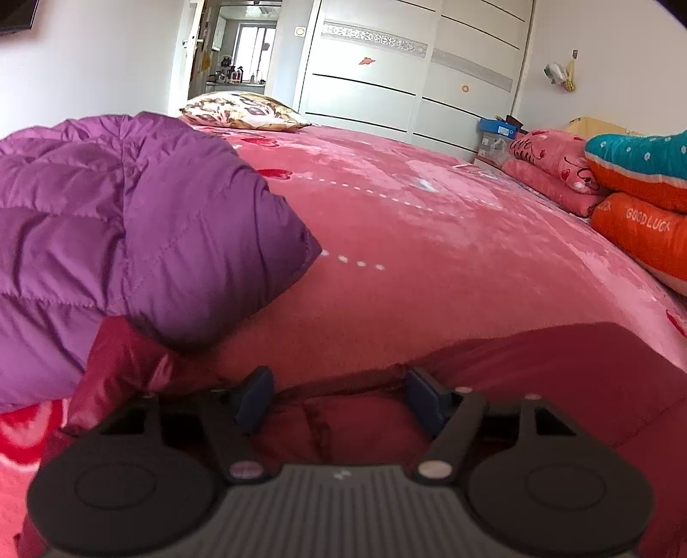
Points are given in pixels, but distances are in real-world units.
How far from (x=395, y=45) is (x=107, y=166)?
2.11 m

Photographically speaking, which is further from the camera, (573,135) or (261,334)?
(573,135)

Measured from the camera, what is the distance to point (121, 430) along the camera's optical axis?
0.07m

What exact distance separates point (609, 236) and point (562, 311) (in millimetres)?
746

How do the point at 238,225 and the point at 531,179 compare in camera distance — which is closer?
the point at 238,225

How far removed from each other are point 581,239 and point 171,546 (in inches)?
30.51

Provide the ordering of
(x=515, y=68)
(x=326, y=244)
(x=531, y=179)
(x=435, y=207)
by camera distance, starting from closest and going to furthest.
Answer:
(x=326, y=244)
(x=435, y=207)
(x=531, y=179)
(x=515, y=68)

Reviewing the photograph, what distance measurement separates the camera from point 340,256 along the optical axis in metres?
0.24

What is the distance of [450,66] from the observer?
5.268ft

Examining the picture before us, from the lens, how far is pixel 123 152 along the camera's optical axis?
0.19 meters

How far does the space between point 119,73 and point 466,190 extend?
217.9 centimetres

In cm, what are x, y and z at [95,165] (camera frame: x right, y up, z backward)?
(-16.3, 8.8, -14.8)

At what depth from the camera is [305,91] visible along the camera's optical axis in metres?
1.71

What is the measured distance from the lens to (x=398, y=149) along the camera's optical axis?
85.3cm

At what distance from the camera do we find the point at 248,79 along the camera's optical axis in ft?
9.74

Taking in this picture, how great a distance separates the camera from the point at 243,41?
8.695ft

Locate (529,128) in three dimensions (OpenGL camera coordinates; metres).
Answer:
(1.215, 1.126, -1.629)

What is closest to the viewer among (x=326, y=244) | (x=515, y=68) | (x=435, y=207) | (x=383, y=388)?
(x=383, y=388)

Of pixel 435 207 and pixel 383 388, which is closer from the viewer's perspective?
pixel 383 388

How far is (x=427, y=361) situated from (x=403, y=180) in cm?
40.3

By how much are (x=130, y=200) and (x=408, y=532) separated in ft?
0.62

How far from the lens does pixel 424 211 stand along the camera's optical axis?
1.254 ft

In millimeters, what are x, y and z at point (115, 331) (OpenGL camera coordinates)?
(-81, -11, -92)
